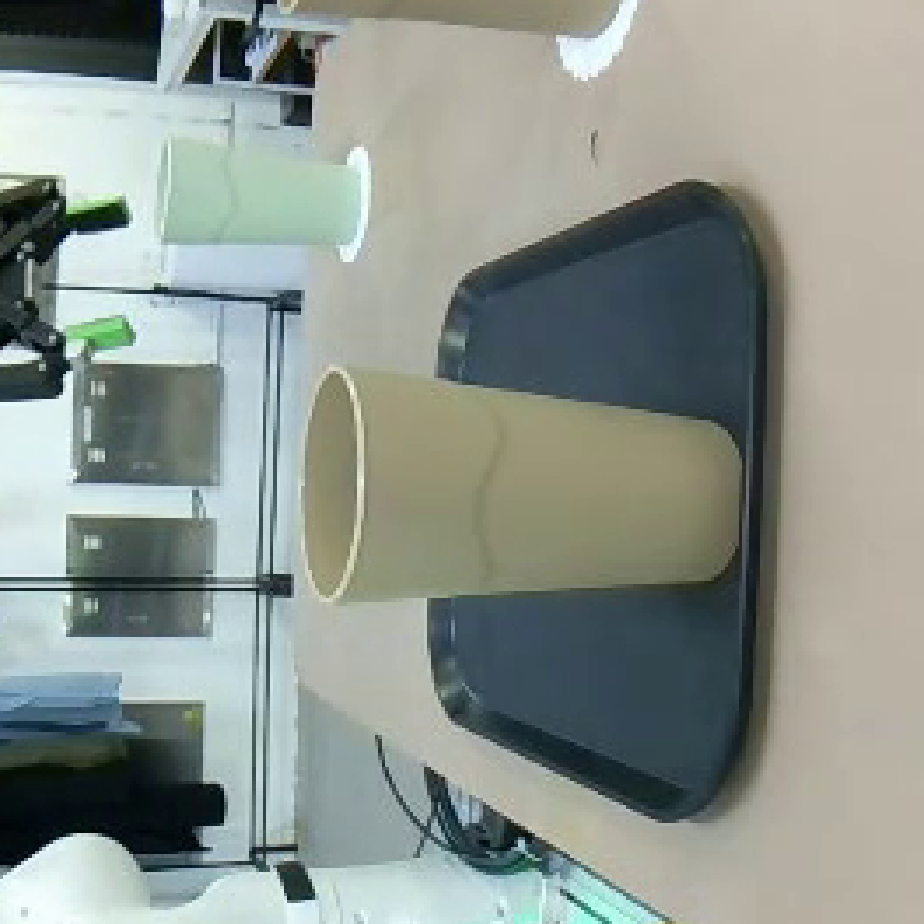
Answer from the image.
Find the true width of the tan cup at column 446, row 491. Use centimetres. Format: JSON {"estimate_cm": 6.9}
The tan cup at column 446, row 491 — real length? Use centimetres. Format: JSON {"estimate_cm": 16.9}
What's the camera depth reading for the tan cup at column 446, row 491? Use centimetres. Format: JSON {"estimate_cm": 42.7}
